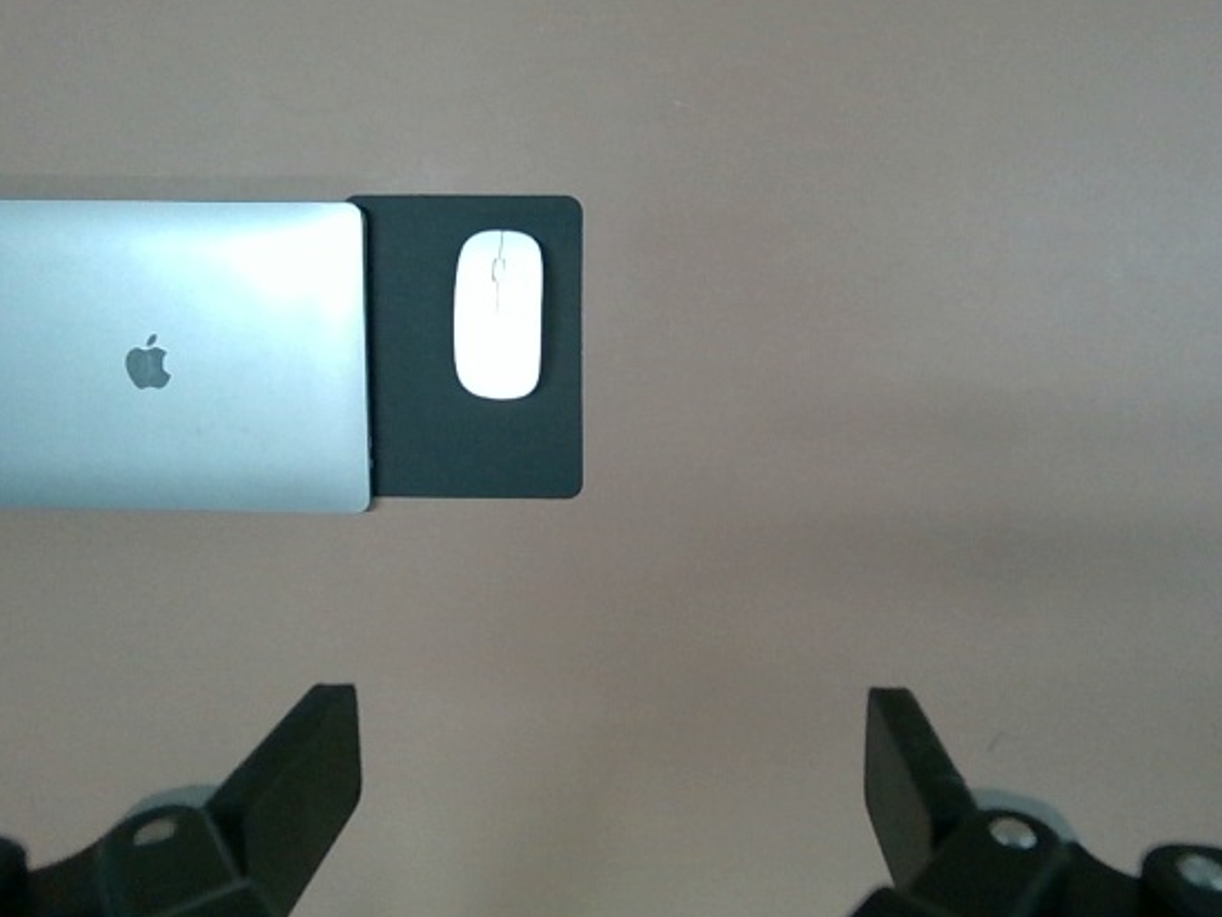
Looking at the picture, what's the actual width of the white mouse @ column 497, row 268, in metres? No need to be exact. 0.06 metres.
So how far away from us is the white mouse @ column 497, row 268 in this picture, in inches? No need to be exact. 23 inches.
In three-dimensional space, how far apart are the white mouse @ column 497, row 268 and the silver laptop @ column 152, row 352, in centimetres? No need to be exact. 24 centimetres.
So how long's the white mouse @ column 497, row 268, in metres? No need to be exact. 0.11 metres.
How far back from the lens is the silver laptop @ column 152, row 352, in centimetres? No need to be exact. 58 centimetres.
